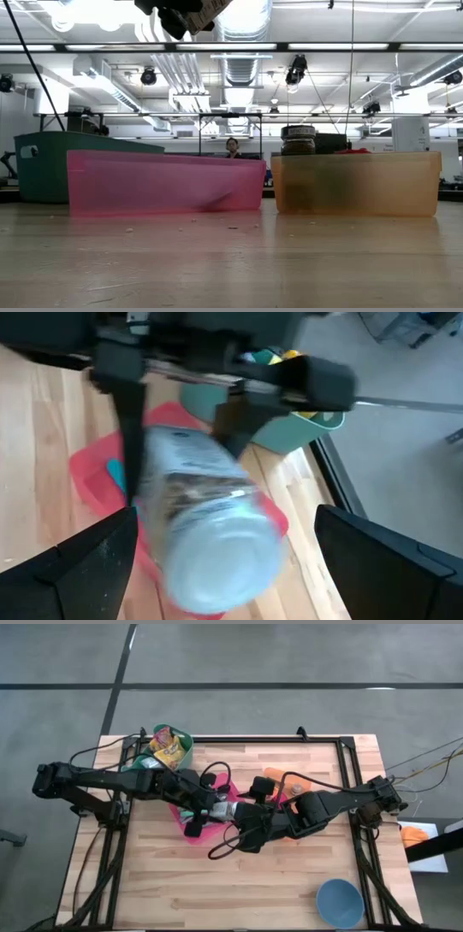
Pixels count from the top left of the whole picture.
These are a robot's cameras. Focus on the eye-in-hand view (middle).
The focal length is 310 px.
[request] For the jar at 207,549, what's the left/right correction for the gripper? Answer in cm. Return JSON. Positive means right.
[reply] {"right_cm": -1.1}
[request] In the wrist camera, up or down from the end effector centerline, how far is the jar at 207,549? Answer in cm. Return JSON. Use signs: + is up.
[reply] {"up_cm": -0.6}
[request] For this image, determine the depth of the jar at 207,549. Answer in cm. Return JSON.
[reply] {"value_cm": 10.6}
